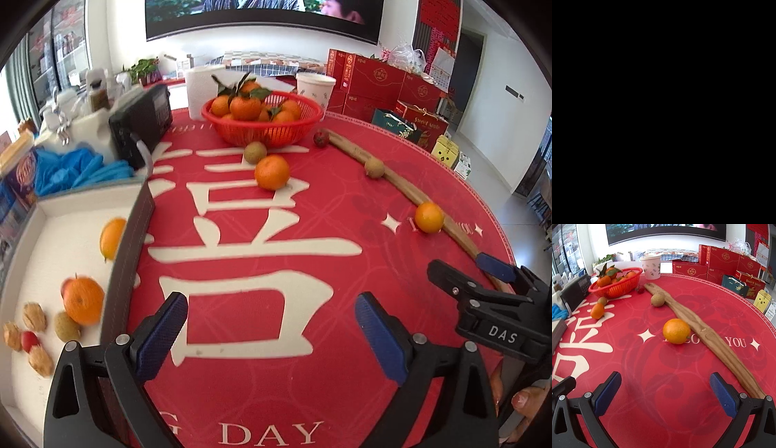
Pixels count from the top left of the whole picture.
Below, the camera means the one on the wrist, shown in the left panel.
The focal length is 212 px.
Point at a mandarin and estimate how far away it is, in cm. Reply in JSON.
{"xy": [273, 171], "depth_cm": 19.7}
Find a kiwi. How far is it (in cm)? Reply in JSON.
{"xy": [255, 152], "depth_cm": 23.0}
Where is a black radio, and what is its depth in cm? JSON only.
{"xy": [141, 126], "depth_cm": 21.4}
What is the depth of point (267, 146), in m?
0.255
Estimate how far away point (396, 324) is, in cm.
7.2
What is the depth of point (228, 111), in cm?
25.4
